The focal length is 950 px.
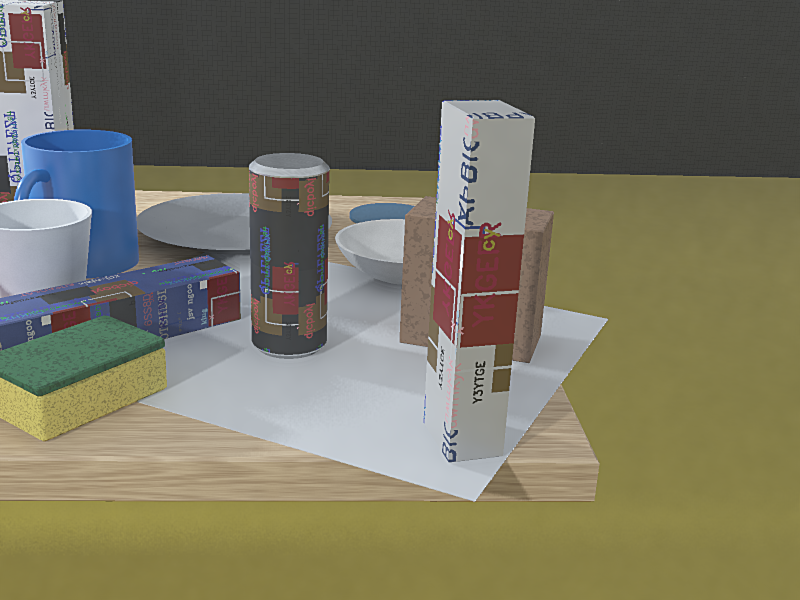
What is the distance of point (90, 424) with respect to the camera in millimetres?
561

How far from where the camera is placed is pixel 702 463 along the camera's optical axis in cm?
181.4

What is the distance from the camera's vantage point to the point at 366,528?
1573 mm

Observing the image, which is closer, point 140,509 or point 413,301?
point 413,301

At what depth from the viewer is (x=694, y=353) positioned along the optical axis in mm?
2294

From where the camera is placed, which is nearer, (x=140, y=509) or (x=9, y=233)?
(x=9, y=233)

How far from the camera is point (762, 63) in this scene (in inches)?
151.99

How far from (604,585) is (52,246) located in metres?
1.09

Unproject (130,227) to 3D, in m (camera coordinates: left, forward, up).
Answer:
(0.227, 0.800, 0.061)

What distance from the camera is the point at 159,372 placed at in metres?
0.60

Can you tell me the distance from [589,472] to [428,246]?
0.641 feet

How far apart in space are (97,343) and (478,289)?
244 mm

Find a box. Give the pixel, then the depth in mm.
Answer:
(476,274), 497 mm

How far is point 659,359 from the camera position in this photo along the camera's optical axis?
225.3 centimetres

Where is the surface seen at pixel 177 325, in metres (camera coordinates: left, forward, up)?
(0.160, 0.680, -0.018)

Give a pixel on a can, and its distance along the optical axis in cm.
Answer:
(289, 254), 62.3 cm

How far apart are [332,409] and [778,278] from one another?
8.315 feet

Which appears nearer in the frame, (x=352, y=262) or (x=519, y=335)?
(x=519, y=335)

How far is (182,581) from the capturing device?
1428mm
